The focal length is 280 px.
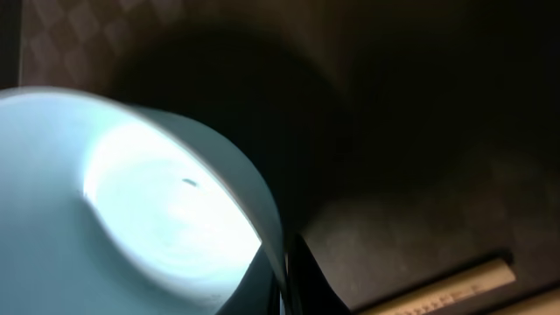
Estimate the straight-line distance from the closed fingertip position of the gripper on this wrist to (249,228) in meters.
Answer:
0.025

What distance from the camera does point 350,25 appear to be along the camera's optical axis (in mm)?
95

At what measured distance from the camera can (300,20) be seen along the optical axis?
0.321ft

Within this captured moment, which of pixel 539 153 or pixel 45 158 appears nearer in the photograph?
pixel 539 153

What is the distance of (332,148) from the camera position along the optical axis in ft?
0.350

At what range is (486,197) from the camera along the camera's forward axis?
99 mm

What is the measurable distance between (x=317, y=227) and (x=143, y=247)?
0.266ft

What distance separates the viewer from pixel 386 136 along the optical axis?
101 millimetres

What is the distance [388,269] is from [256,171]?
0.066m

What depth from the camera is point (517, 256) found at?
102mm

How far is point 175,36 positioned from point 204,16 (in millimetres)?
14

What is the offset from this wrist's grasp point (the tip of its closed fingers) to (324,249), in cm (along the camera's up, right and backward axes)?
(-0.4, 2.0, -2.3)

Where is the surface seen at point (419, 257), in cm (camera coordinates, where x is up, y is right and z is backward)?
(-3.9, 5.5, -11.0)

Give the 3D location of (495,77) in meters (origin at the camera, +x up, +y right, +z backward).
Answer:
(0.025, 0.070, -0.089)

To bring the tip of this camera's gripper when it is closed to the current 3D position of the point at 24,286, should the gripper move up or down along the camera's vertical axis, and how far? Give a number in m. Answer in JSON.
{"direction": "down", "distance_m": 0.018}

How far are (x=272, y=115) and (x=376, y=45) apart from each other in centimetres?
4.3

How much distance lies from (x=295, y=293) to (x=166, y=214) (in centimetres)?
7.7

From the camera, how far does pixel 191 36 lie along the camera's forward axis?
10.8cm

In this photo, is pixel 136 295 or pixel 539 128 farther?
pixel 136 295

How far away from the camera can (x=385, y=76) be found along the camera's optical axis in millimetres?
97

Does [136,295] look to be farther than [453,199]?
Yes

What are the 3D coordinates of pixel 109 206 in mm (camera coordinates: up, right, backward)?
(-23, -77, -130)

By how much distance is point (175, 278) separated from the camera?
0.133 meters

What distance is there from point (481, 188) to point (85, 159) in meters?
0.159

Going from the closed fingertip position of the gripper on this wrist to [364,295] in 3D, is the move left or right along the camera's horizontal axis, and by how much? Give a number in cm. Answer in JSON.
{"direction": "right", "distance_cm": 3.7}
